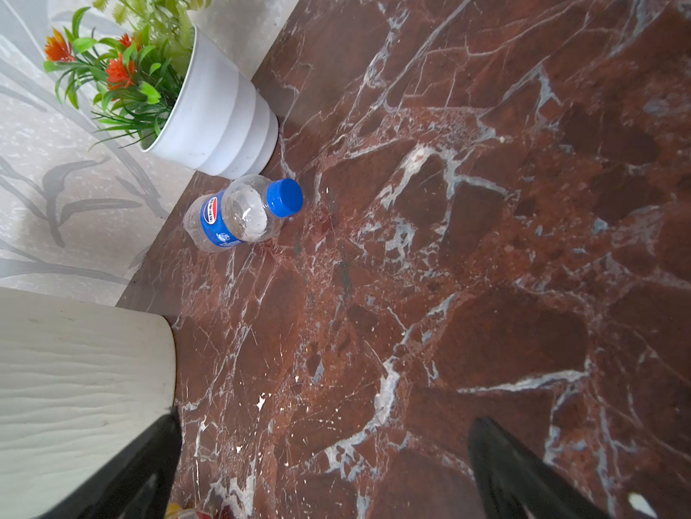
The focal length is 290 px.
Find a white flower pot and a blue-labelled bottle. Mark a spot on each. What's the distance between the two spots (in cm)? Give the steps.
White flower pot: at (220, 130), depth ≈ 29.2 cm
Blue-labelled bottle: at (232, 217), depth ≈ 27.6 cm
Gap across the image ≈ 8.5 cm
Depth gap = 29.2 - 27.6 = 1.6 cm
Straight-line distance = √(gap across the image² + depth gap²) = √(8.5² + 1.6²) = 8.6 cm
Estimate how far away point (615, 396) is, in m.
0.125
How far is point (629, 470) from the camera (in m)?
0.117
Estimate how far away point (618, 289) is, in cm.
13.1
